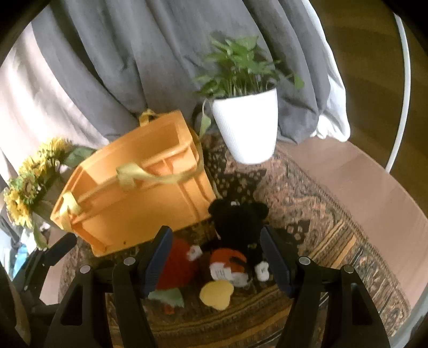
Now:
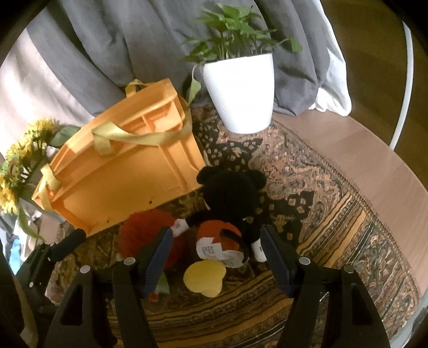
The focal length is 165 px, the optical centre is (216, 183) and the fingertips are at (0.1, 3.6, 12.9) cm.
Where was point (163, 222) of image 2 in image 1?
[181, 249]
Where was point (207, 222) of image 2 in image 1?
[219, 249]
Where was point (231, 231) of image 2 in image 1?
[238, 257]
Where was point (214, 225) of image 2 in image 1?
[225, 253]
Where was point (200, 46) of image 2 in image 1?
[210, 82]
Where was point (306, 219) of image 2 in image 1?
[302, 244]
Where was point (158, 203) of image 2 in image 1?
[173, 229]
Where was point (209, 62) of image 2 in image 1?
[219, 99]
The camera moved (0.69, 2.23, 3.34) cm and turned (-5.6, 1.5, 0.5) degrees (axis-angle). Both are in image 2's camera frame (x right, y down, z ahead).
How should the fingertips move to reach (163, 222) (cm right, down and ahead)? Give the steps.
In image 1: (181, 249)
Lens distortion: small
Without the rotation = (181, 249) rotated by (5.6, -1.5, -0.5) degrees = (178, 232)
Shift in x = 178 − 163 = 15 px
Pixels from centre = 178 − 216 = -38 px
Depth = (focal length × move right − pixels from centre × move ahead) ÷ shift = (165 × 0.69 − (-38) × 3.34) ÷ 15 = (113.85 − (-126.92)) ÷ 15 = 240.77 ÷ 15 = 16.1 cm
Right of the camera ≈ -5.5 cm
Down from the camera ≈ 4.0 cm
Offset = (right, down, depth) − fingertips = (-5.5, 4.0, 16.1) − (0.1, 3.6, 12.9) = (-5.6, 0.4, 3.2) cm
Between the fingers? no
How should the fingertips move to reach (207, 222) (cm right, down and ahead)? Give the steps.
In image 1: (219, 249)
Lens distortion: small
Without the rotation = (219, 249) rotated by (5.6, -1.5, -0.5) degrees = (215, 231)
Shift in y = 231 − 222 = 9 px, too small to triangulate
Depth by eye ≈ 15.4 cm
Right of the camera = (x − centre x) × depth ÷ focal length = (207 − 216) × 15.4 ÷ 165 = -0.8 cm
Down from the camera = (y − centre y) × depth ÷ focal length = (222 − 183) × 15.4 ÷ 165 = 3.6 cm
Offset = (right, down, depth) − fingertips = (-0.8, 3.6, 15.4) − (0.1, 3.6, 12.9) = (-0.9, 0.0, 2.5) cm
Between the fingers? no
